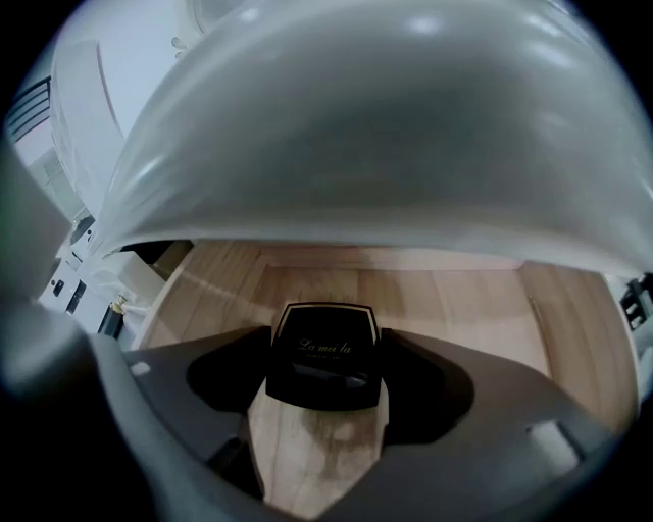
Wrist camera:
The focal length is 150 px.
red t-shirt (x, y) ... not found
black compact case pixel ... (323, 353)
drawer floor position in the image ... (465, 307)
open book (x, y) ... not in the image
